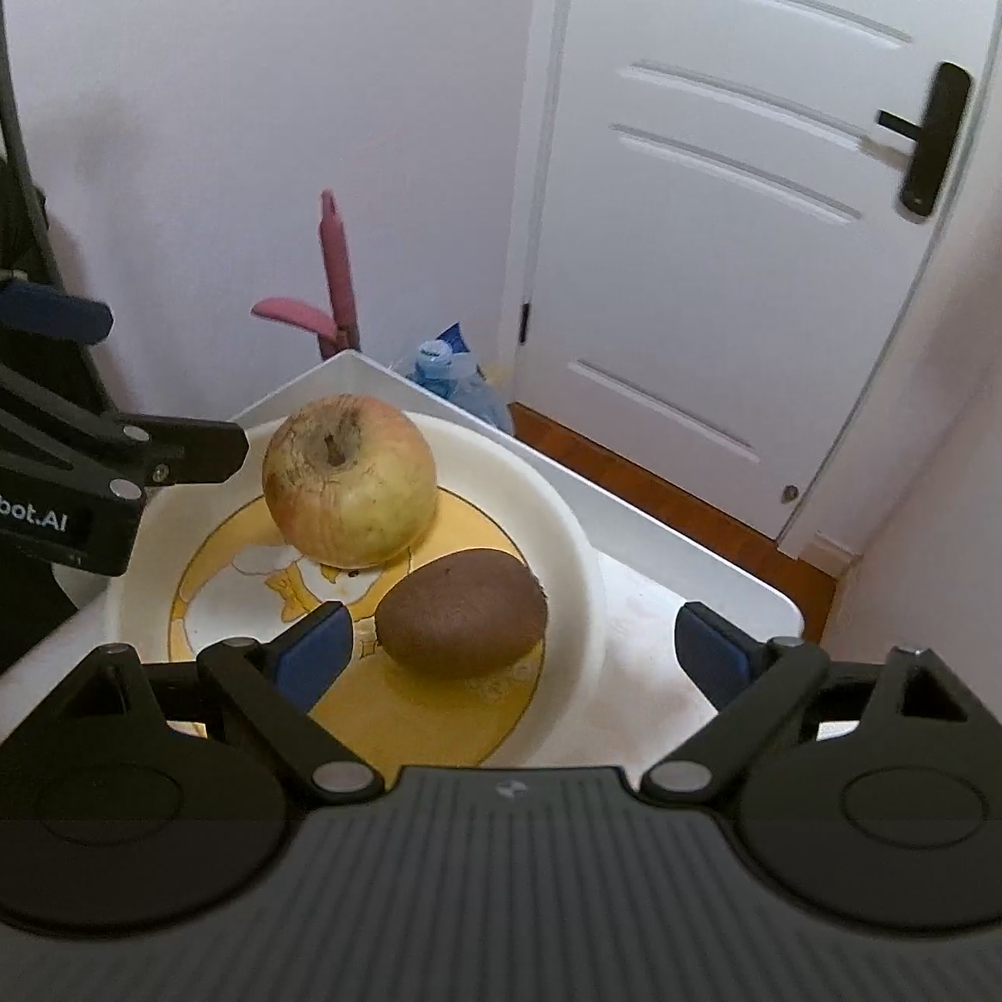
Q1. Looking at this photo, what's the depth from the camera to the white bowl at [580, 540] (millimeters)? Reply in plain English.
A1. The white bowl at [580, 540] lies at roughly 234 mm from the camera.

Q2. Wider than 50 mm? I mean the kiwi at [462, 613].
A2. Yes.

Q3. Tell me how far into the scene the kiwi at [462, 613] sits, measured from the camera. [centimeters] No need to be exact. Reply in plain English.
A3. The z-distance from the camera to the kiwi at [462, 613] is 20 cm.

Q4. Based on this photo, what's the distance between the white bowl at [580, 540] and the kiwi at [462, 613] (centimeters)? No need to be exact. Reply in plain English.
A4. The distance from the white bowl at [580, 540] to the kiwi at [462, 613] is 6 cm.

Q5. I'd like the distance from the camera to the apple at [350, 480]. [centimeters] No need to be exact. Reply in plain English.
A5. The apple at [350, 480] has a depth from the camera of 21 cm.

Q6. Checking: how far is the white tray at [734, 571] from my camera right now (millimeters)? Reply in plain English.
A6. The white tray at [734, 571] appears at a camera distance of 229 mm.

